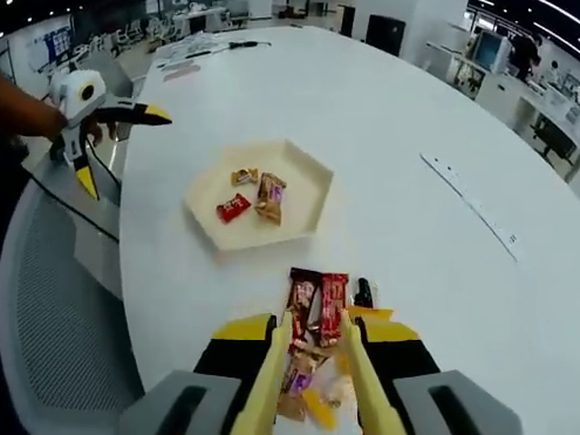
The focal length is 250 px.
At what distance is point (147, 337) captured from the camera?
239mm

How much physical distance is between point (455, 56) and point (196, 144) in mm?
2532

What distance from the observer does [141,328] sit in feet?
0.804

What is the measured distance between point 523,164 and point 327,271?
27.45 inches

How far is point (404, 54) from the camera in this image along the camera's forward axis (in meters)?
2.139

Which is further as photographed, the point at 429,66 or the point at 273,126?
the point at 429,66

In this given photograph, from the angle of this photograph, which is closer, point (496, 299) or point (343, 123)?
point (496, 299)

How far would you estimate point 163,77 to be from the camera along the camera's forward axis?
75.4cm

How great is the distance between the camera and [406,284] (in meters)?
0.286

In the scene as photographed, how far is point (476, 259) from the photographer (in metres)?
0.301

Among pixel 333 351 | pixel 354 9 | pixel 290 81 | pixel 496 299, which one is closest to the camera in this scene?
pixel 333 351

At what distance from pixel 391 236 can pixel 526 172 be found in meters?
0.555

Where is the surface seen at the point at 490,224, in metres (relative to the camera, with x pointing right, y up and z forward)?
(0.361, -0.016, 0.342)

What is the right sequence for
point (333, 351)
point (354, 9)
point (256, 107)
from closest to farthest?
1. point (333, 351)
2. point (256, 107)
3. point (354, 9)

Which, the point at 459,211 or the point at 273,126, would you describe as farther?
the point at 273,126

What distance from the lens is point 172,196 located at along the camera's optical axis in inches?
14.82

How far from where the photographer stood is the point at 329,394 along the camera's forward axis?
0.200 metres

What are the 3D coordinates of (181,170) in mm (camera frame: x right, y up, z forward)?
(-200, 83, 416)

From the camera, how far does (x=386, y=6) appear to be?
6.478ft

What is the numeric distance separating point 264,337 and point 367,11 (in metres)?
3.561

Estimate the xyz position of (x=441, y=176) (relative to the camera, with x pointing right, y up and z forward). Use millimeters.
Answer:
(296, 80, 418)

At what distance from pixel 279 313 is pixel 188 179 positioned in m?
0.271

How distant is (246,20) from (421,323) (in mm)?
6798
